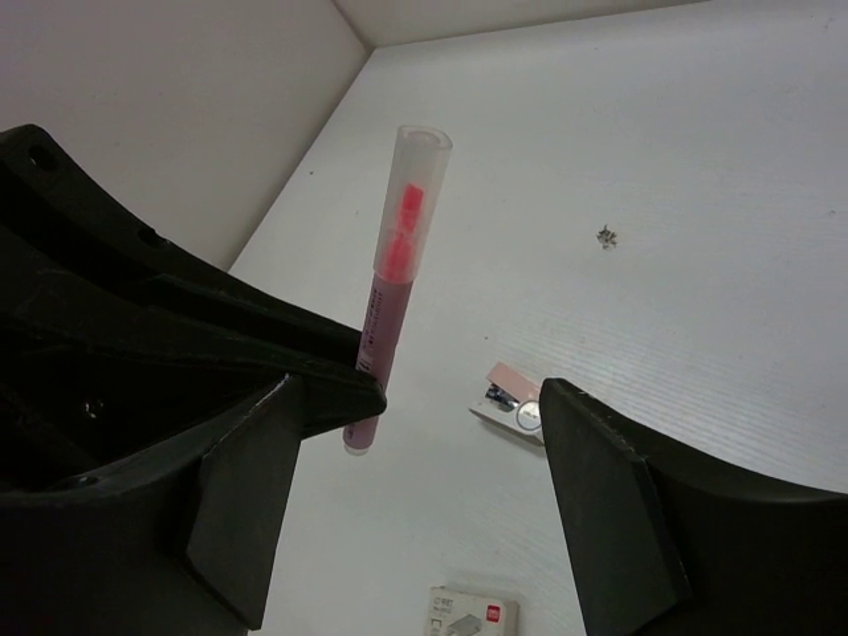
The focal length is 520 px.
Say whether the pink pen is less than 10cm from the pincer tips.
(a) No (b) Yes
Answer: b
